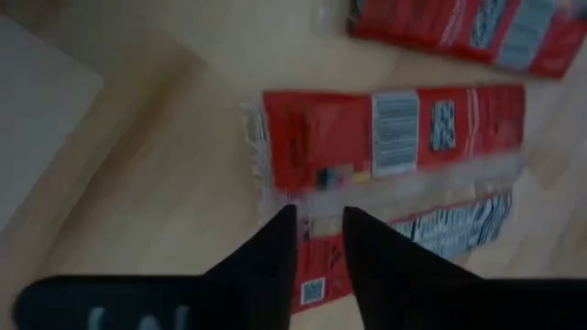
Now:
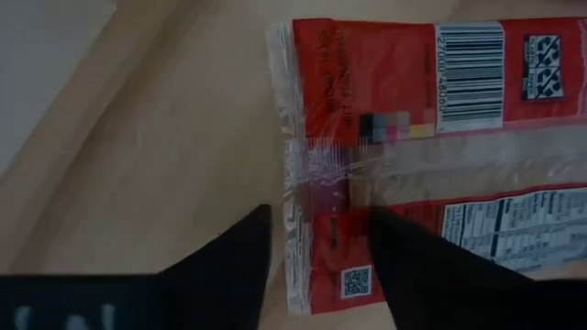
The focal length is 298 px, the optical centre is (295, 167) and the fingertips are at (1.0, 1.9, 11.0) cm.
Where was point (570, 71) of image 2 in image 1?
[460, 128]
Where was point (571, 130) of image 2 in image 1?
[460, 169]
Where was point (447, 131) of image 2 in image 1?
[380, 175]
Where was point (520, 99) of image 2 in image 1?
[428, 148]
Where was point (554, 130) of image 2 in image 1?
[449, 170]
